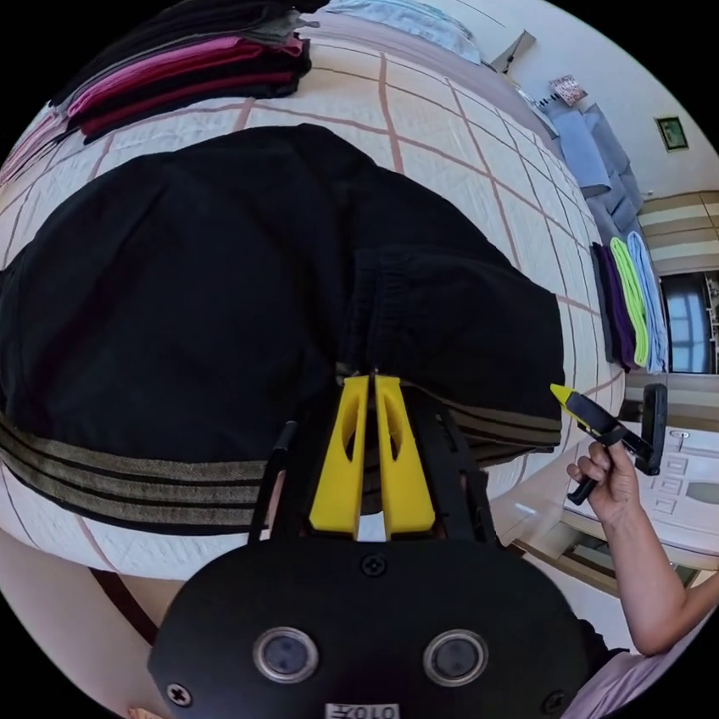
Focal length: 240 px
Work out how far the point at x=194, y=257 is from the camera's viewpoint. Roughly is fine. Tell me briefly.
Relative to the camera, the point at x=194, y=257 sits at a depth of 5 inches.

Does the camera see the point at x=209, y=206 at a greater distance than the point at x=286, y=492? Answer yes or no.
yes

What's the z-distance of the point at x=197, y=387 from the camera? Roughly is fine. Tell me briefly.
The distance from the camera to the point at x=197, y=387 is 5 inches.

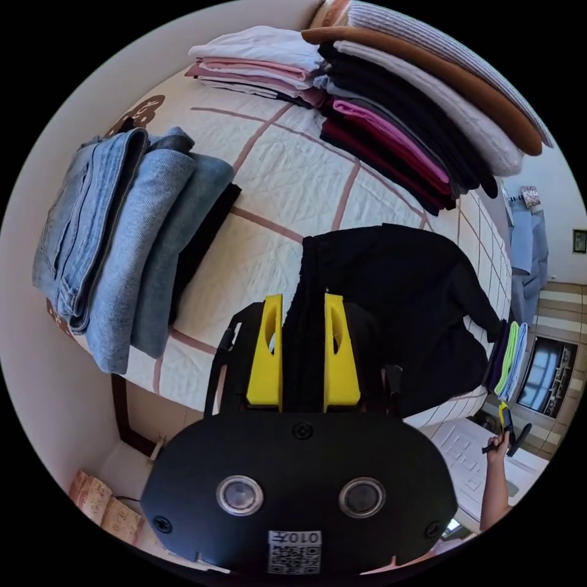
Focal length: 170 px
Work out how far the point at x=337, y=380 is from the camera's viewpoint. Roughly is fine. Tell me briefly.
Relative to the camera, the point at x=337, y=380 sits at a depth of 3 inches.

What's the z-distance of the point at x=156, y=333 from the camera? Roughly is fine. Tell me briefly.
The distance from the camera to the point at x=156, y=333 is 5 inches.

